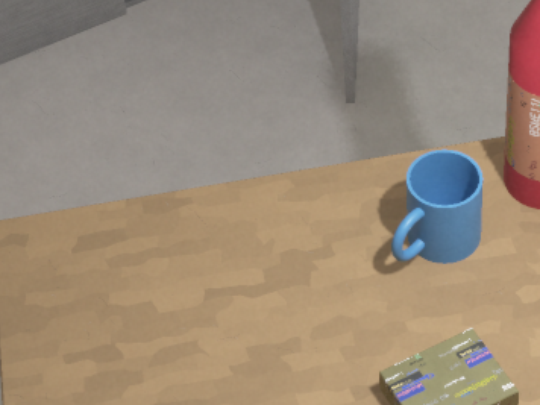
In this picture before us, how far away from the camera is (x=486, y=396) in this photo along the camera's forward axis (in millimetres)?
1455

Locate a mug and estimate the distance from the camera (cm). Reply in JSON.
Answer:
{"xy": [442, 223], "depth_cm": 153.4}

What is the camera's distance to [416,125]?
2.635 meters

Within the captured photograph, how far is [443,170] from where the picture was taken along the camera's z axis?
157.6cm

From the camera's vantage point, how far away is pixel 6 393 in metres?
1.523

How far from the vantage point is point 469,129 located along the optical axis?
262.2 cm

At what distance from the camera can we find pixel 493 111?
264.1 centimetres

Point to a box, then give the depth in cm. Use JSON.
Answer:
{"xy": [448, 390], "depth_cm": 146.1}

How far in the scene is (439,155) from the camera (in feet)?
5.117
